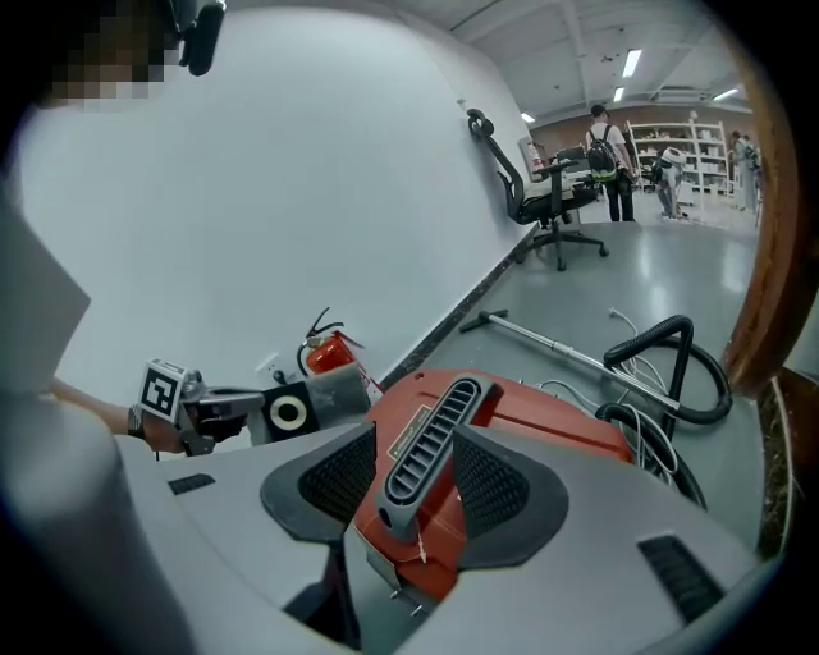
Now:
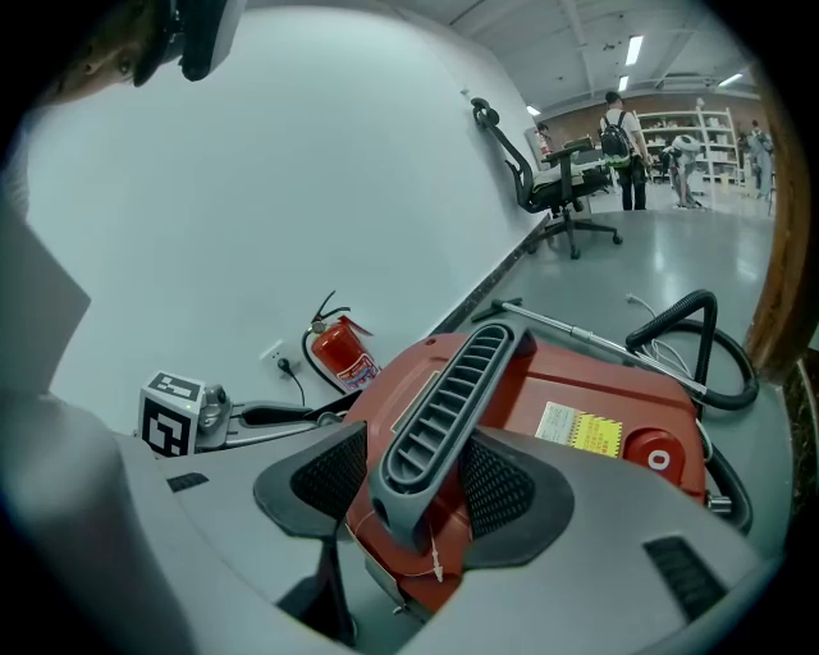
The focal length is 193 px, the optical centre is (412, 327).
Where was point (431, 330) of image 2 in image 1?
[421, 341]
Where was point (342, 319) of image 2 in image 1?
[335, 333]
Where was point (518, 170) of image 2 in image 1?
[510, 182]
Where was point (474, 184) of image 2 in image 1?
[465, 196]
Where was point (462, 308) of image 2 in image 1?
[451, 319]
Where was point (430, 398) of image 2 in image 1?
[417, 440]
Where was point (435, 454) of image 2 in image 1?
[419, 481]
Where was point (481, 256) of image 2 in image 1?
[470, 267]
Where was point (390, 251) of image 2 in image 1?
[382, 265]
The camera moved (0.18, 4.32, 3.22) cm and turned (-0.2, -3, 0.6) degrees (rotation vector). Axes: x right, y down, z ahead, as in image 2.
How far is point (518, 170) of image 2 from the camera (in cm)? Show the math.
Match in image 1: (510, 182)
Lens distortion: too large to triangulate
Depth ≈ 99.2 cm
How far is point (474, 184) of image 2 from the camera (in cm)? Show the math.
Match in image 1: (465, 196)
Lens distortion: too large to triangulate
Depth ≈ 92.7 cm
